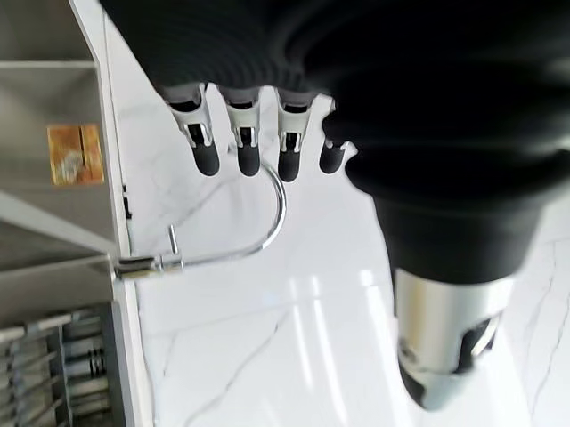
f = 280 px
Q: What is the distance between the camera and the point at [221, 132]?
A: 66.1 centimetres
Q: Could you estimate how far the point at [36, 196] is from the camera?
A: 43.4 centimetres
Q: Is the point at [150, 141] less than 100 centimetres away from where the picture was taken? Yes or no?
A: yes
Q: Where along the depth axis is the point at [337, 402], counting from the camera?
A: 61.4 centimetres
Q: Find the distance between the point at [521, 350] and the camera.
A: 75.1 centimetres
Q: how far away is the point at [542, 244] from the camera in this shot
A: 83.3 centimetres
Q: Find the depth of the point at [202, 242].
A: 60.0 centimetres
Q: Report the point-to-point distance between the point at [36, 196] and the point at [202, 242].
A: 28.1 centimetres
